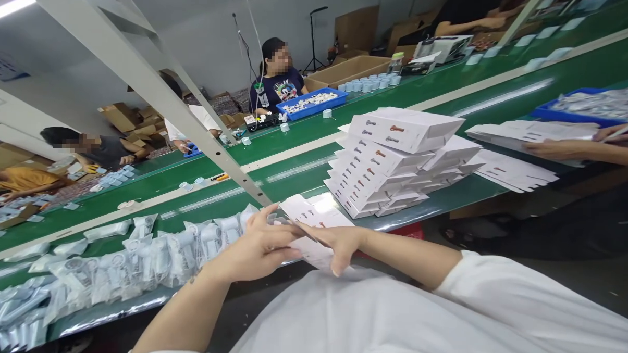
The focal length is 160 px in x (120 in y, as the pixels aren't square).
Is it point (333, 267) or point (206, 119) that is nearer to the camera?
point (333, 267)

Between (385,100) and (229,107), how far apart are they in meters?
2.459

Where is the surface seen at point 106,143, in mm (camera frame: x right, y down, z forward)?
(-1733, -380, 927)

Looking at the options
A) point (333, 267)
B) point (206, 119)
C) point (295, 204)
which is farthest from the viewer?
point (206, 119)

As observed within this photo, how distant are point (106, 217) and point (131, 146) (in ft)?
3.107

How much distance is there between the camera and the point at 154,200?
0.759m

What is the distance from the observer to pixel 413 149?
39.3 centimetres

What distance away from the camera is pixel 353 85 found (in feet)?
4.574

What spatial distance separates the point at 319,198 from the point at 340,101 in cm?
98.4

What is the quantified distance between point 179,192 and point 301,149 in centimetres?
80.6

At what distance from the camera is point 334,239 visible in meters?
0.312

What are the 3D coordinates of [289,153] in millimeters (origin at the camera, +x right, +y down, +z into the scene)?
(-142, -174, 919)

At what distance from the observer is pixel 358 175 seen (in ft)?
1.863

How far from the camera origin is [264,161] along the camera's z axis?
90.2 cm

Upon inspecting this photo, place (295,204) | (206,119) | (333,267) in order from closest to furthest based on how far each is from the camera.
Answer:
(333,267)
(295,204)
(206,119)

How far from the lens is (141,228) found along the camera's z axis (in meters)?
0.614

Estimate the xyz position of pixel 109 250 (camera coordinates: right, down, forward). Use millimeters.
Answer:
(-1191, 591, 660)

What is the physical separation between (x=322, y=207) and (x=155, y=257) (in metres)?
0.709

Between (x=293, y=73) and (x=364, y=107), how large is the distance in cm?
67.8

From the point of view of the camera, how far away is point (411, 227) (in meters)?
1.061

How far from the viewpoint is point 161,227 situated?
2.264ft
